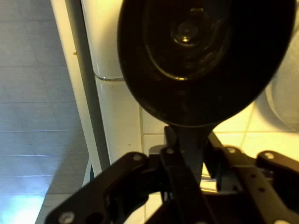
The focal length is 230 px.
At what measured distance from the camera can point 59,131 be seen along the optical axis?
1460 mm

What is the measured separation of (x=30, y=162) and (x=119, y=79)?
1702 mm

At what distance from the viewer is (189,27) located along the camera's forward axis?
157 mm

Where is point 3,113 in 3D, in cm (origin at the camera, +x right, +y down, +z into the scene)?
(-87.7, 1.0, 136.0)

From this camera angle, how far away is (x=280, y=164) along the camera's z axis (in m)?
0.113

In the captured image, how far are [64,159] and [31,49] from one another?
2.663 feet

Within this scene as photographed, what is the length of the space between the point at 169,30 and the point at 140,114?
0.093m

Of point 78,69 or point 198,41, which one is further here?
point 78,69

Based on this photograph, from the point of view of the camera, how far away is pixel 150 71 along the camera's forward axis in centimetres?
16.0

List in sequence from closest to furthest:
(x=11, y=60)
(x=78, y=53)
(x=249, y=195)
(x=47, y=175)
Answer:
(x=249, y=195) < (x=78, y=53) < (x=11, y=60) < (x=47, y=175)

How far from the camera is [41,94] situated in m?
1.286

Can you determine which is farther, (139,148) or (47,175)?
(47,175)

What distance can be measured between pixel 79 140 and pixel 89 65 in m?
1.346

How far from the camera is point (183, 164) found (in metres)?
0.109

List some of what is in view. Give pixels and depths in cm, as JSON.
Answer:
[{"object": "tiled floor", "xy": [3, 102], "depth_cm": 131.3}, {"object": "black round utensil", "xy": [196, 102], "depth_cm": 15.6}]

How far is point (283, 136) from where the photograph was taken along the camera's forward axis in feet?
0.815

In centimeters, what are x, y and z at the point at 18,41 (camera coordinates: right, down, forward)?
(-63.0, -33.9, 109.9)

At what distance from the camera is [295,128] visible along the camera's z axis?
0.215m
